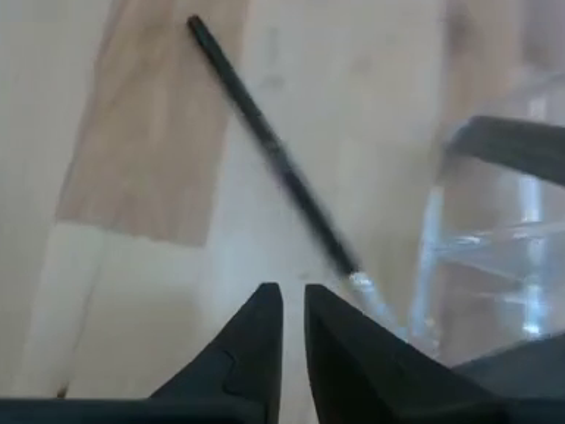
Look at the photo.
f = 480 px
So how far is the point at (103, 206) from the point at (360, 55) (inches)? Approx. 4.4 inches
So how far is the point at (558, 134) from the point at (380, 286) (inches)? Approx. 3.0 inches
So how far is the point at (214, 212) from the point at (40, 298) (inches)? Approx. 2.2 inches
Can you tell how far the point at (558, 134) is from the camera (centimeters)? Approx. 16.4 centimeters
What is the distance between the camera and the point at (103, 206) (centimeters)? Approx. 13.7 centimeters
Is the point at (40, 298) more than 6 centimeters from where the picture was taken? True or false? True
